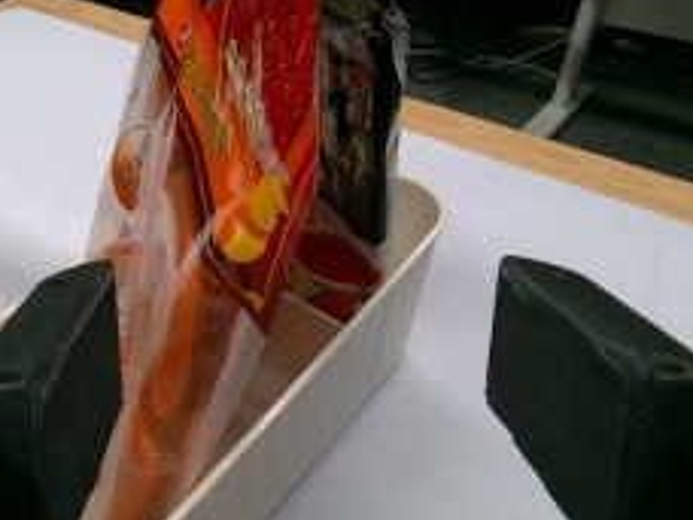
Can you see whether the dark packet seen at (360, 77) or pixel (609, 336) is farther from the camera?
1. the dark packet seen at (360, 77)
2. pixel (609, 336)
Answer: 1. the dark packet seen at (360, 77)
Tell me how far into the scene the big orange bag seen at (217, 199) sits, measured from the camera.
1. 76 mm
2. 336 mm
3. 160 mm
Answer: 3. 160 mm
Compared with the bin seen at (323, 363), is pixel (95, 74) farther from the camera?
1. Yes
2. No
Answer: 1. Yes
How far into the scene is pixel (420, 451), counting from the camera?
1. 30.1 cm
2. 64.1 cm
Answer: 1. 30.1 cm
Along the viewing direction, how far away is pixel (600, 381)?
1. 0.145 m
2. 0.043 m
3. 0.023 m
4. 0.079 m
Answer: 4. 0.079 m
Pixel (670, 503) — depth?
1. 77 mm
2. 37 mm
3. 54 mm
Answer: 1. 77 mm
